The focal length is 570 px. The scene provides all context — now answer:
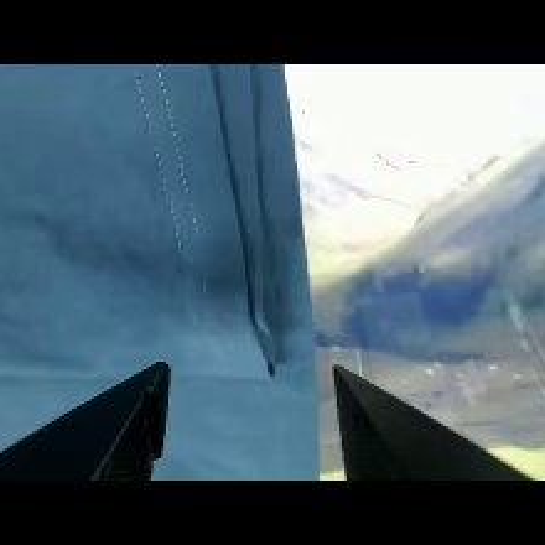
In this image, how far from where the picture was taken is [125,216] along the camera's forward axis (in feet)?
0.67

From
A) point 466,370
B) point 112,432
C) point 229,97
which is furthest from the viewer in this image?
point 466,370

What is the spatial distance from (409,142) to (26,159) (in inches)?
5.11

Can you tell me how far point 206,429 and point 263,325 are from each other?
0.241 feet

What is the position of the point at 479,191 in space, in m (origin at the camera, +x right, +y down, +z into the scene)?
(0.073, -0.028, 0.210)

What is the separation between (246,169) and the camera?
196mm

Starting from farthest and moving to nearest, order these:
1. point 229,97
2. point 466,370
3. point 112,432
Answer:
point 466,370 > point 229,97 > point 112,432

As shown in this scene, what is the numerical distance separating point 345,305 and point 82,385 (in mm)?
124

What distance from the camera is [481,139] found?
0.650ft

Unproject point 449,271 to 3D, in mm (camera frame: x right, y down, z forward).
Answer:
(69, 0, 229)

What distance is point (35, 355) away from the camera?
0.24 metres

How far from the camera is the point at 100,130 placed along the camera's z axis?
0.19 metres

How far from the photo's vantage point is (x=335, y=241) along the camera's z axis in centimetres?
21.9

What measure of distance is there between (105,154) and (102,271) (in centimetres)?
4.9

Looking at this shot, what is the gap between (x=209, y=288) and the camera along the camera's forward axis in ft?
0.73

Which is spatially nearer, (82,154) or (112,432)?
(112,432)

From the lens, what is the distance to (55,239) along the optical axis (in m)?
0.21

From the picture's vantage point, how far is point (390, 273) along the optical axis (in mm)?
229

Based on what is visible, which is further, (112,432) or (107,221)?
(107,221)

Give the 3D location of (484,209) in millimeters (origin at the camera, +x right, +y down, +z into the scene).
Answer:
(77, -23, 214)

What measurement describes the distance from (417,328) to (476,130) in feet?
0.28

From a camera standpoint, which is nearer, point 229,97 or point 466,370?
point 229,97

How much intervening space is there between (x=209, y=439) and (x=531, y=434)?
0.16 meters
